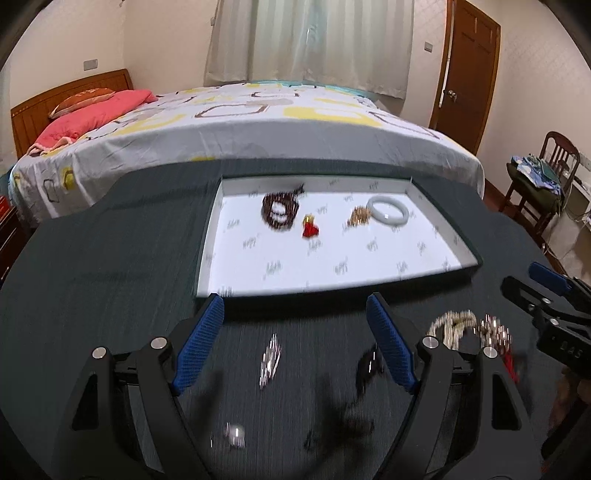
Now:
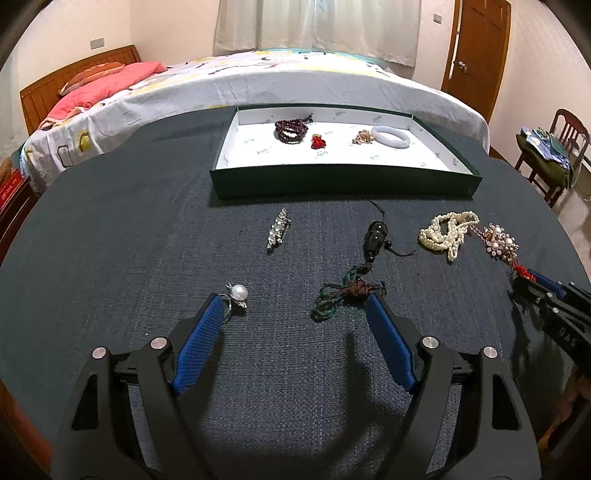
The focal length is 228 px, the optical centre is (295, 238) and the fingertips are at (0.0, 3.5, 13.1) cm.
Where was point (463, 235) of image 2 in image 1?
[458, 340]
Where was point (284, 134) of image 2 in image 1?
[273, 218]
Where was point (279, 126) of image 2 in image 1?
[267, 205]
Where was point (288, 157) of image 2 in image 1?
[277, 254]
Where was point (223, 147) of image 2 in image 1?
[206, 239]
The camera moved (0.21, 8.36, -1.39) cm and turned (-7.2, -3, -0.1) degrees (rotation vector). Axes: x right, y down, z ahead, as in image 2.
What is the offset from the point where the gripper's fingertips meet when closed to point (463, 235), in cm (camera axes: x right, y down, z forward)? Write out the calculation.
In image 1: (458, 340)
Lens distortion: too large to triangulate
Depth ≈ 17.9 cm
Right of the camera ≈ 16.3 cm
Down from the camera ≈ -0.3 cm
Offset = (right, down, depth) - fingertips = (16.3, -0.3, 17.9) - (0.0, 3.5, 13.1) = (16.3, -3.8, 4.8) cm
Between the fingers? no
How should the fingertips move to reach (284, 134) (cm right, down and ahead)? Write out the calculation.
In image 1: (273, 218)
Lens distortion: too large to triangulate
Depth ≈ 29.5 cm
Right of the camera ≈ -1.5 cm
Down from the camera ≈ -14.5 cm
Offset = (right, down, depth) - fingertips = (-1.5, -14.5, 29.5) - (0.0, 3.5, 13.1) = (-1.5, -18.0, 16.4) cm
Between the fingers? no
